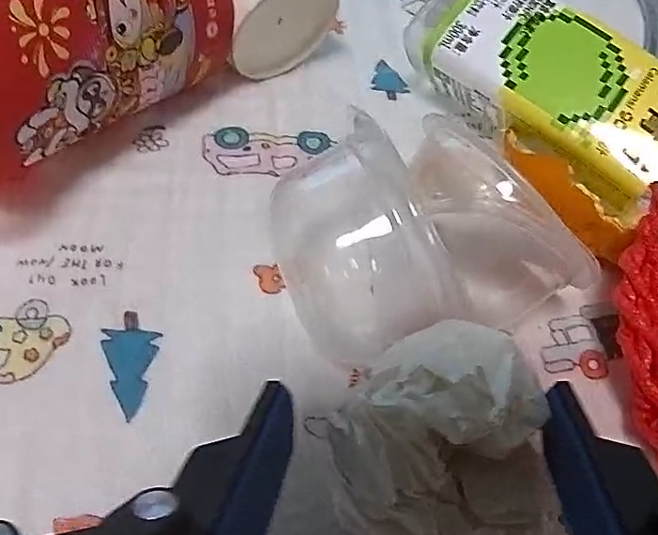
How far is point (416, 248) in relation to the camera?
121 millimetres

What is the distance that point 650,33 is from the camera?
0.220 metres

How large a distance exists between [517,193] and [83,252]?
0.132 m

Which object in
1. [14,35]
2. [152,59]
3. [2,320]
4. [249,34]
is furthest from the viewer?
[249,34]

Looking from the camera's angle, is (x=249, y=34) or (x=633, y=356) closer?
(x=633, y=356)

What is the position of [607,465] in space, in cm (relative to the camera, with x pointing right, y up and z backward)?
(4.4, -3.3, -8.2)

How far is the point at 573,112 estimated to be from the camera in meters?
0.185

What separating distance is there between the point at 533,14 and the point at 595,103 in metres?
0.044

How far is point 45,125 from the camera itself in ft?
0.510

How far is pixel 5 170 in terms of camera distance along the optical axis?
154 millimetres

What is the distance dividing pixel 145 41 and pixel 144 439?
12.1 centimetres

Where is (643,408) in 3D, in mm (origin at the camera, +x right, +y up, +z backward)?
(89, -42, -145)

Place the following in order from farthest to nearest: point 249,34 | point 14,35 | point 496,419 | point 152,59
point 249,34 > point 152,59 > point 14,35 > point 496,419

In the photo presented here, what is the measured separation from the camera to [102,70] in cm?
16.3

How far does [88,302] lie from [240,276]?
4.8 cm

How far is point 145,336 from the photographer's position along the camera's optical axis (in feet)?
0.524

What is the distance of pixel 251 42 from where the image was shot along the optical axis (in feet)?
0.701

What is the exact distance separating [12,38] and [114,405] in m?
0.103

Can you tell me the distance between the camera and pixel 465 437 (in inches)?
3.91

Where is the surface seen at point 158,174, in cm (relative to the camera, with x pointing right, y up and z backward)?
(-6.1, 3.2, -19.7)

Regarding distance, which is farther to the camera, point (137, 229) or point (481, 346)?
point (137, 229)

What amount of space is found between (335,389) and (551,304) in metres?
0.082
